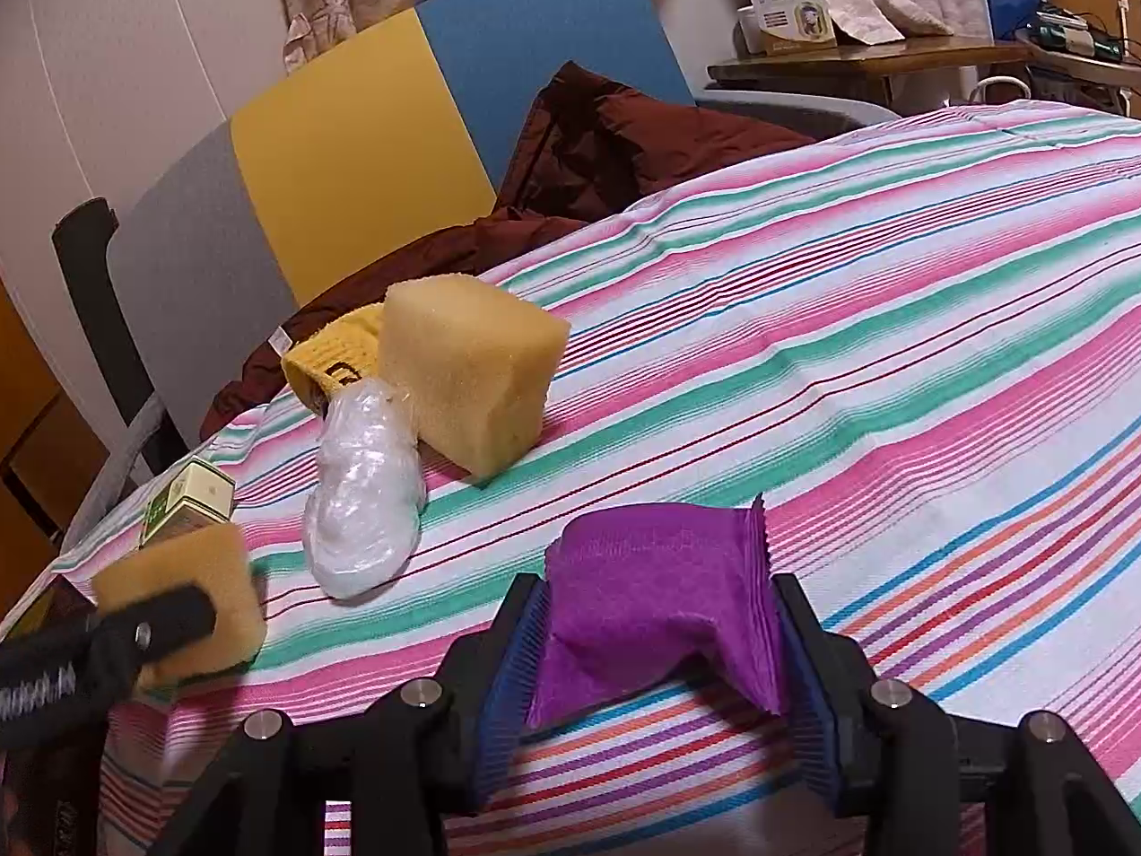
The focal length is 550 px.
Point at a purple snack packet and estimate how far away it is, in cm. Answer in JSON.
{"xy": [653, 584], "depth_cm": 10.5}
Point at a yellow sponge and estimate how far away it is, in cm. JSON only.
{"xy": [474, 353], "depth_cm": 16.8}
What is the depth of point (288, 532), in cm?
20.6
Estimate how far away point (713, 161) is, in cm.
60.7
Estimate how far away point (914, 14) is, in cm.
84.2
